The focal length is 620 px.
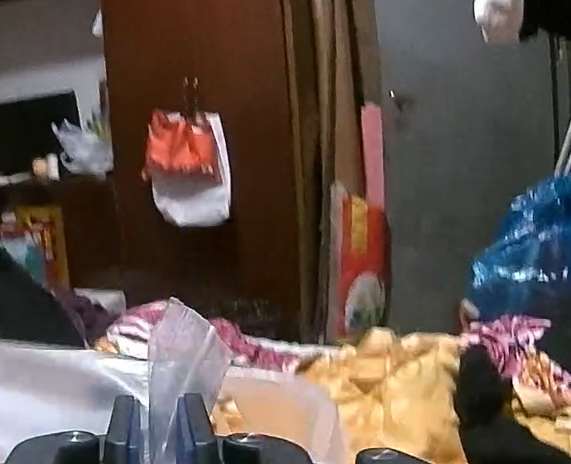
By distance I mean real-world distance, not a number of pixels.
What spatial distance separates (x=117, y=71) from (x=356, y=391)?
1.868 m

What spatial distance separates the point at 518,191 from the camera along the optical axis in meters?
2.491

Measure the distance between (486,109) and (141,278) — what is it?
1.637 m

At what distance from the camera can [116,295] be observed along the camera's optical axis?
2581mm

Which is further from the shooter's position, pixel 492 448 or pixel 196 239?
pixel 196 239

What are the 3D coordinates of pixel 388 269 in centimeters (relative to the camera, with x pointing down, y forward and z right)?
(15.6, 262.5, 44.4)

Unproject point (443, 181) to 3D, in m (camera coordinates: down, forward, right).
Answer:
(-0.211, 2.540, 0.671)

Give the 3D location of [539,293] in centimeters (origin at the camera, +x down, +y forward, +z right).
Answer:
(13.0, 132.3, 58.7)

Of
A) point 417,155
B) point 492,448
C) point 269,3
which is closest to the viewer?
point 492,448

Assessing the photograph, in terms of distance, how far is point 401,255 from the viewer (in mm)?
2616

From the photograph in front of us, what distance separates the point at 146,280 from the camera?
8.539 feet

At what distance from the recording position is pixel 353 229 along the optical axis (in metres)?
2.533

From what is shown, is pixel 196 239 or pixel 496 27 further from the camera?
pixel 196 239

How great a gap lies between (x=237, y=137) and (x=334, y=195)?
0.470 meters

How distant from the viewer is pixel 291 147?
7.737 ft

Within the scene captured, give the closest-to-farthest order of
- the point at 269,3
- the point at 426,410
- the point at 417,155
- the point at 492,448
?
the point at 492,448, the point at 426,410, the point at 269,3, the point at 417,155

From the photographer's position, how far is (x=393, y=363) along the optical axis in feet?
3.632

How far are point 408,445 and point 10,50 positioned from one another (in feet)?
10.069

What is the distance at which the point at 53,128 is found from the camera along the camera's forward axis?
2.738 m

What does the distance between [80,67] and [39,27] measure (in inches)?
14.18

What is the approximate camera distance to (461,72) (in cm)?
244.3

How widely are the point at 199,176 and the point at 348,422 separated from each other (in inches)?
61.74

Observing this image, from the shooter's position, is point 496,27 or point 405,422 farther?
point 496,27
